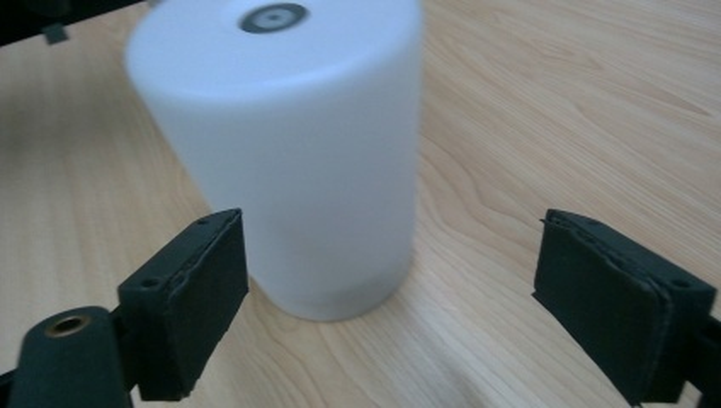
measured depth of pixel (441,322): 16.5 cm.
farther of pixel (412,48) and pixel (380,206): Pixel (380,206).
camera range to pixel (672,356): 6.3 cm.
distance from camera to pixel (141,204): 22.6 cm.
